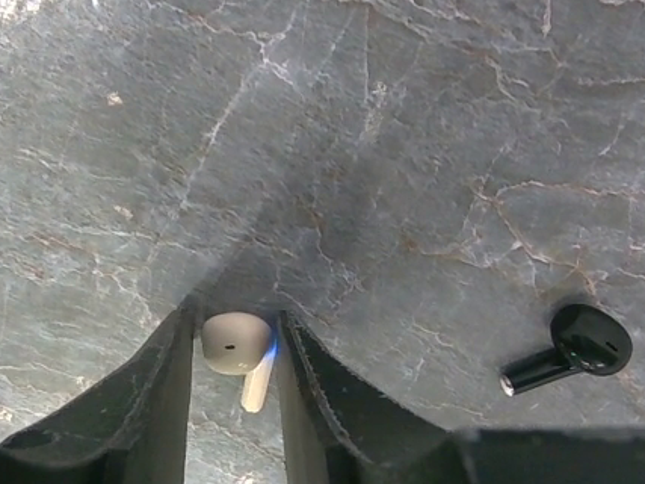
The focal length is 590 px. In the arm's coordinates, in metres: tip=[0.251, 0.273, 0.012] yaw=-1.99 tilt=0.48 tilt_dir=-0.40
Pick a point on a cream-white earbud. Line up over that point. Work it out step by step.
Cream-white earbud: pixel (236, 339)
Where the gripper would land: (234, 325)
Gap right in the picture ≈ 0.000 m
Gap up in the picture ≈ -0.002 m
Picture right, in the arm's axes = (cos(yaw), sin(yaw)) = (cos(-1.99), sin(-1.99)) = (-0.407, -0.913)
Picture up, in the arm's axes = (-sin(yaw), cos(yaw)) = (0.913, -0.407)
Move = gap right × picture right + gap up × picture up = 0.000 × (-0.407, -0.913) + (-0.002) × (0.913, -0.407) = (-0.002, 0.001) m
New position = tip + move = (0.251, 0.273) + (-0.002, 0.001) = (0.249, 0.274) m
Distance to move = √((-0.002)² + 0.001²) = 0.002 m
Already lined up (within 0.02 m)? 0.002 < 0.02, so yes
